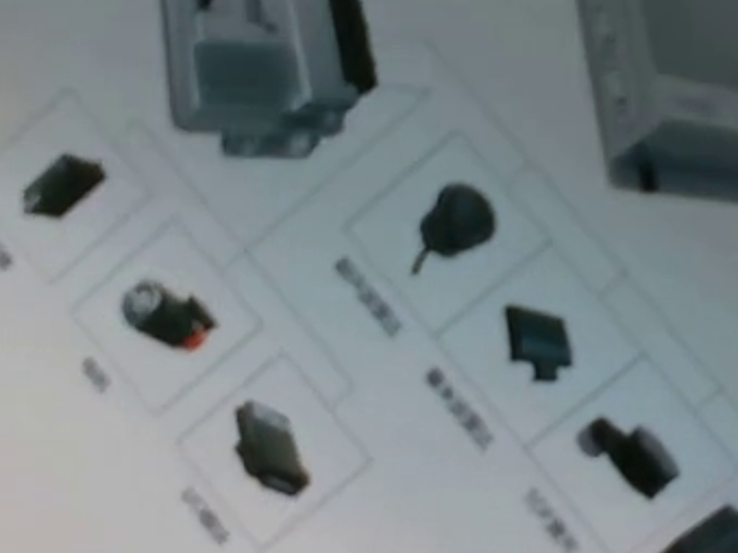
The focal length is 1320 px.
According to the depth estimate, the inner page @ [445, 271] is 148 mm from the camera.
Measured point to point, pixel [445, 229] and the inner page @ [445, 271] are 5 mm apart.
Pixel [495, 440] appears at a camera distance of 147 mm.
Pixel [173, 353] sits 156 mm from the camera.
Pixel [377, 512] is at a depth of 150 mm.
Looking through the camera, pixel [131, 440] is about 158 mm away.
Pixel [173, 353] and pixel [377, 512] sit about 30 mm from each other.
